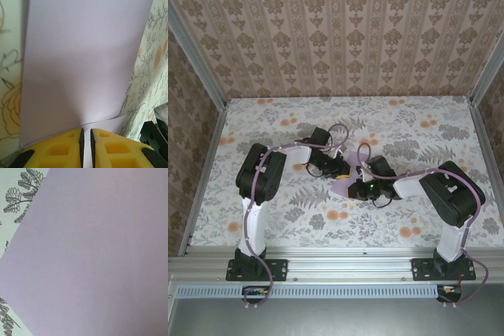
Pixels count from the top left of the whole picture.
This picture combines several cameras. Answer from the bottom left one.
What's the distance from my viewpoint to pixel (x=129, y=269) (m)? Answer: About 0.083 meters
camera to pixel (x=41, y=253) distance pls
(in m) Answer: About 0.114 meters
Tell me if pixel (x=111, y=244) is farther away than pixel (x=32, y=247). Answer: Nope
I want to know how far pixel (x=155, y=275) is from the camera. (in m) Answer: About 0.077 meters
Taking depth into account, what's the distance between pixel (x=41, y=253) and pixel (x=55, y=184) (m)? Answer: About 0.025 meters
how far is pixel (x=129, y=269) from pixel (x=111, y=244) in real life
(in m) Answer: About 0.009 meters
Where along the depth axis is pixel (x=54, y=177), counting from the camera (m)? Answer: About 0.106 meters
